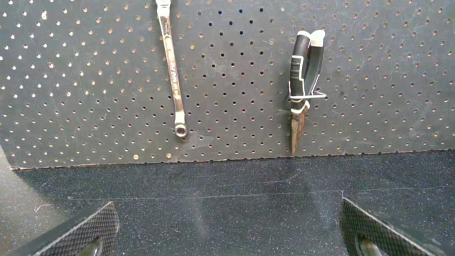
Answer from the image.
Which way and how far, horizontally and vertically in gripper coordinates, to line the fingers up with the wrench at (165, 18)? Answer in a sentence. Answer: You'd move 3 inches to the left and 3 inches up.
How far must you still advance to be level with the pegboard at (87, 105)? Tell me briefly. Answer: About 9 inches.
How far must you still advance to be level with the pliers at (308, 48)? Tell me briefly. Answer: About 9 inches.
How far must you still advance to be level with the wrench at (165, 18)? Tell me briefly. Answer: About 9 inches.
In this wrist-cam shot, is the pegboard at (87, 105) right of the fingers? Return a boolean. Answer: False
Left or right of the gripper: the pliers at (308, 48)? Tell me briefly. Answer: Right, no doubt.
